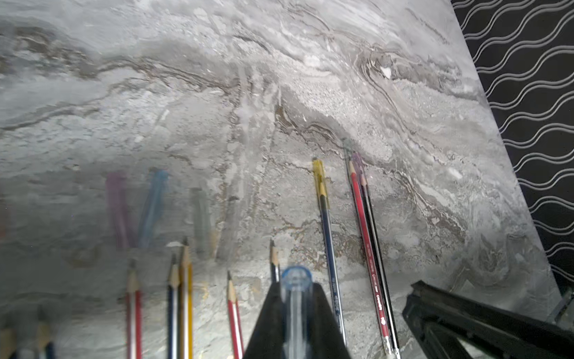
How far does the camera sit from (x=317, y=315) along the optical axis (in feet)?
0.248

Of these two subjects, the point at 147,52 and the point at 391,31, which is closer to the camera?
the point at 147,52

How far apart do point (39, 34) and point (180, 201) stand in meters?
0.139

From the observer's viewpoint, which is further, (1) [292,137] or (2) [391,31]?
(2) [391,31]

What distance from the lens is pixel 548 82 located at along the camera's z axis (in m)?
0.387

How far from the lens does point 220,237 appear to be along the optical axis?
18.2 centimetres

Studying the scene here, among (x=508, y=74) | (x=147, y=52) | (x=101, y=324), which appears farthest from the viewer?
(x=508, y=74)

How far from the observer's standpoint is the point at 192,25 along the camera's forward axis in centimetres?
20.8

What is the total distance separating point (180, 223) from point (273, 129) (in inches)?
4.31

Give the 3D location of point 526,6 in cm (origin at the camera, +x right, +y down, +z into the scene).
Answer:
(45.3, -30.5, 39.9)

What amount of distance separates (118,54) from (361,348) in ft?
1.001

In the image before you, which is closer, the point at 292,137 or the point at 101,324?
the point at 101,324

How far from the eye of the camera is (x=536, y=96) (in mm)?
403

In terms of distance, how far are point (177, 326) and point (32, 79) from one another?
0.577ft

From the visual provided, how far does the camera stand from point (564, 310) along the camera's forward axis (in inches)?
14.96

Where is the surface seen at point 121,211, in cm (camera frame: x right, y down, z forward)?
(-10.9, 1.9, 16.0)

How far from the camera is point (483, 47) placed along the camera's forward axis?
46.6 centimetres

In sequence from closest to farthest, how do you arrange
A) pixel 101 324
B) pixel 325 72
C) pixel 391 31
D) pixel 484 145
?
pixel 101 324, pixel 325 72, pixel 391 31, pixel 484 145

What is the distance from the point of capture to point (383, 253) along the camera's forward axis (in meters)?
0.247

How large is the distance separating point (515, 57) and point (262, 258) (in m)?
0.596

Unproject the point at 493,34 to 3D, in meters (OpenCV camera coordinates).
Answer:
(0.433, -0.283, 0.448)

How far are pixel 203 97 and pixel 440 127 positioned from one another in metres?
0.345

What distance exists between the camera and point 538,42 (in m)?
0.391
